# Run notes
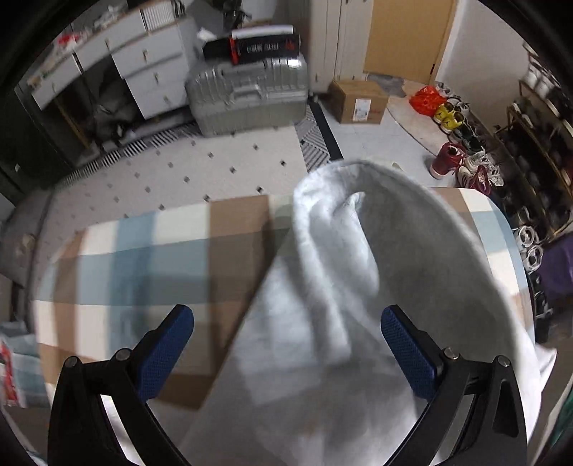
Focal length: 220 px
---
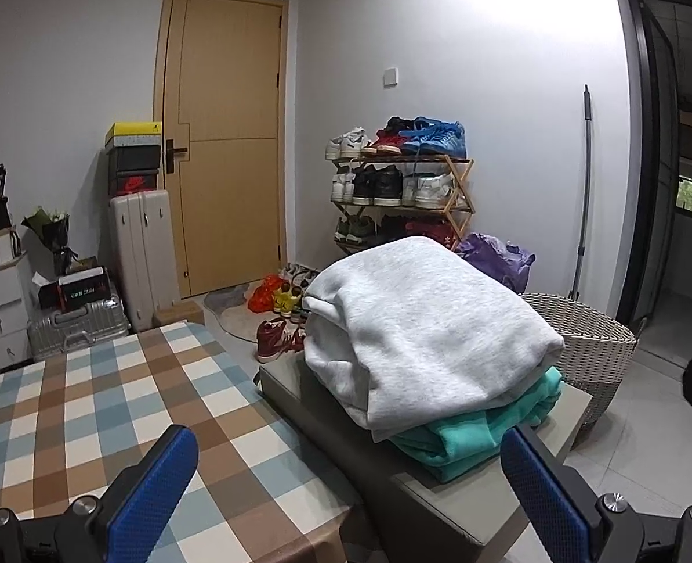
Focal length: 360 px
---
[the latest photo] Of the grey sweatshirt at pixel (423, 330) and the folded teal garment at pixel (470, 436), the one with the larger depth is the grey sweatshirt.
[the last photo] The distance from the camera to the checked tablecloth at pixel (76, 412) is 45.1 cm.
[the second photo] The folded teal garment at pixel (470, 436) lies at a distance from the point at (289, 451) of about 24.7 cm.
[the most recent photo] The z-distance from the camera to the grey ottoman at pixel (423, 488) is 32.0 cm.
